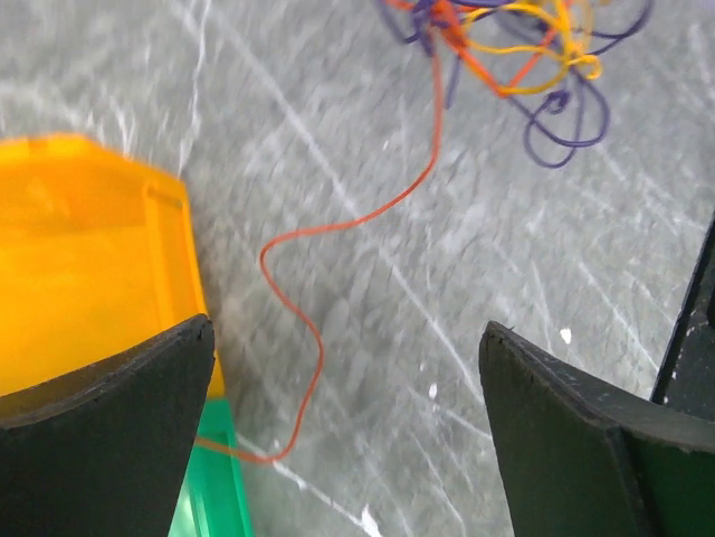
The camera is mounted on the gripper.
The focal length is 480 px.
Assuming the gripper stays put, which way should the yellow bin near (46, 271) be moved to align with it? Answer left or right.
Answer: right
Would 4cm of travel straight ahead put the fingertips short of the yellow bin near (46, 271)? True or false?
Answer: true
